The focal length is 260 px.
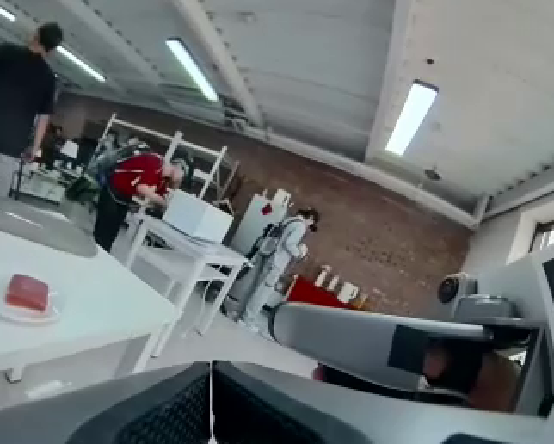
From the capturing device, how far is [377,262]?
3.777 meters

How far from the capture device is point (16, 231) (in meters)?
0.406

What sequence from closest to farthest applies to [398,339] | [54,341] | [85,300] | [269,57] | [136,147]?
[398,339], [54,341], [85,300], [136,147], [269,57]

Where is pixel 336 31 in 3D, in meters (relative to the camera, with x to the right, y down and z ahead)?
(0.597, -1.669, 2.078)

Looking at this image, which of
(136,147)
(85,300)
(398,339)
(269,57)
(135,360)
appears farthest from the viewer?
(269,57)

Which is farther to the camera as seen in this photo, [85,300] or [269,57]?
[269,57]

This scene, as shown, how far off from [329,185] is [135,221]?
3.015 m

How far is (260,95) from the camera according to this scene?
368.8 cm

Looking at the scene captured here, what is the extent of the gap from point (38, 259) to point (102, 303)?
18.0cm

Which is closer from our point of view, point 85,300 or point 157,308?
point 85,300

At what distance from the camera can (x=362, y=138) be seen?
3710 millimetres

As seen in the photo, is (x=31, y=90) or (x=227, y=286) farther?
(x=227, y=286)

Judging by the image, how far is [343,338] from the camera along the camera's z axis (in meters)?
0.124

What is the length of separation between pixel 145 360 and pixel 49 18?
18.394 feet

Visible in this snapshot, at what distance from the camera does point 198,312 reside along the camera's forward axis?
2.435 m

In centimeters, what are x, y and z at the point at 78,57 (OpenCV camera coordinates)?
(-352.5, -321.4, 349.7)

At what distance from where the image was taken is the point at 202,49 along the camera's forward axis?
2.917m

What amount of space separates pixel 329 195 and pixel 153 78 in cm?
368.2

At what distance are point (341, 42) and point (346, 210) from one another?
2.368 m

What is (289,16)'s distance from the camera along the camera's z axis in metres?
2.072

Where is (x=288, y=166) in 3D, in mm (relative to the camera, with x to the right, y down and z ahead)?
(196, -912, 4279)

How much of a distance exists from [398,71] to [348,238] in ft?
8.000

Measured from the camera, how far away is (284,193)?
12.165ft
